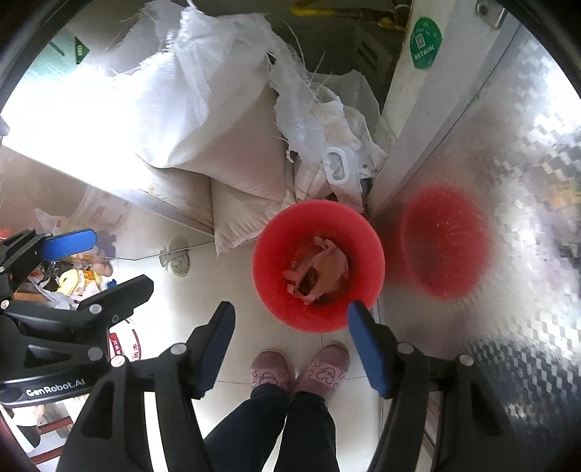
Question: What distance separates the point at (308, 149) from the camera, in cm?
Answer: Somewhere near 30.2 cm.

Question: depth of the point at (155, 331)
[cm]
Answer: Maybe 62.4 cm.

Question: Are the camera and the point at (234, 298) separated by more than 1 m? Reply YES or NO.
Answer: NO

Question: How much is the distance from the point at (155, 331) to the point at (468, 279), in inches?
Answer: Roughly 32.8 in in a straight line.

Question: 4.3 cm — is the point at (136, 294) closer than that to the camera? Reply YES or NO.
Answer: NO

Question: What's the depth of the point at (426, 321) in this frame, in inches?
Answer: The camera is 9.5 in from the point at (426, 321).

